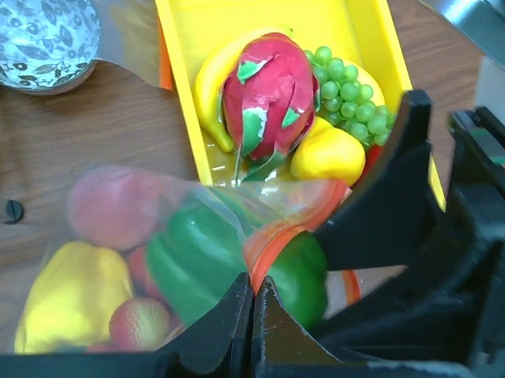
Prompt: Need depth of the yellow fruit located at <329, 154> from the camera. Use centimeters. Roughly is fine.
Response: 37 cm

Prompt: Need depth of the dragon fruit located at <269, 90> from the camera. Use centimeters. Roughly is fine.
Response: 33 cm

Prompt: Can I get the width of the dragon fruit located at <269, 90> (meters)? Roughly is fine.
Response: 0.10 m

